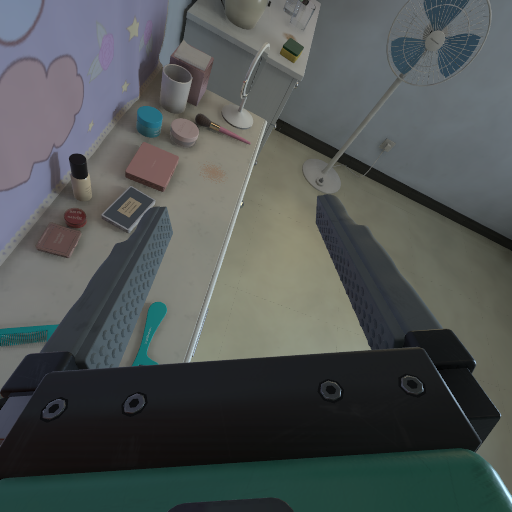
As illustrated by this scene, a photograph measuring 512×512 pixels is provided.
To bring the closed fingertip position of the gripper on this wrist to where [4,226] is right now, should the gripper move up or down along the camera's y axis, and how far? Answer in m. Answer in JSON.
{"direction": "up", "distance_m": 0.025}

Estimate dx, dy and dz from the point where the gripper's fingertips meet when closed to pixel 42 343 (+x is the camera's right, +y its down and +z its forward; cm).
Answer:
(-33.6, 16.4, 31.5)

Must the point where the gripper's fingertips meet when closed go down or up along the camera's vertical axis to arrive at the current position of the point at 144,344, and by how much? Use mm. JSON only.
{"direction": "down", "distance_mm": 181}

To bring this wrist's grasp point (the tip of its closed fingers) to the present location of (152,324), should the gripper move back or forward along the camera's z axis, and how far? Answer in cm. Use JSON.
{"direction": "forward", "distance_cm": 38.7}

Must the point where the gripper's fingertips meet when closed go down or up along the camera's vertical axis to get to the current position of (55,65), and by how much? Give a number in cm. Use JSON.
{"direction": "up", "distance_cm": 26.4}

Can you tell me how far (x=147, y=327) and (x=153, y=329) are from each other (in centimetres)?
1.1

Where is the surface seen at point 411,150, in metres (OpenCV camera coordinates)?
(1.143, -0.776, 2.199)

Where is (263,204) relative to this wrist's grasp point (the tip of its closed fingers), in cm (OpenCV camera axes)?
(5.4, -29.8, 169.8)

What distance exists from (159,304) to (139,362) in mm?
109

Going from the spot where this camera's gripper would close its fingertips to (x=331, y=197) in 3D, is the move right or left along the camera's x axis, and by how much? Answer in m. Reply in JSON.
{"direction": "right", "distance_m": 0.047}

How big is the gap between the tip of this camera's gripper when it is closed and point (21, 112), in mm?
447

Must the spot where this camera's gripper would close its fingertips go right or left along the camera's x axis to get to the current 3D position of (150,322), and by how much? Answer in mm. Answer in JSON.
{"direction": "left", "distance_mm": 188}

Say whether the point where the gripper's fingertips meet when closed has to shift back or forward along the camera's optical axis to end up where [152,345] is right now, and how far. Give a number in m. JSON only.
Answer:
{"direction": "forward", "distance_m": 0.375}

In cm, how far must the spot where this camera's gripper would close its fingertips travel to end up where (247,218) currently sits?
160.8

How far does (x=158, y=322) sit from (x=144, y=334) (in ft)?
0.105

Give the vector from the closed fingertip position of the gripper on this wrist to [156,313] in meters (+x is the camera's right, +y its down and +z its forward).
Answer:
(-0.181, 0.132, 0.399)

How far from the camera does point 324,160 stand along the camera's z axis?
233.3 cm

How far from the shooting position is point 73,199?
61.4cm

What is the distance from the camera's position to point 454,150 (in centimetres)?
213.4

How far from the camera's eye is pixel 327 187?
2152 millimetres
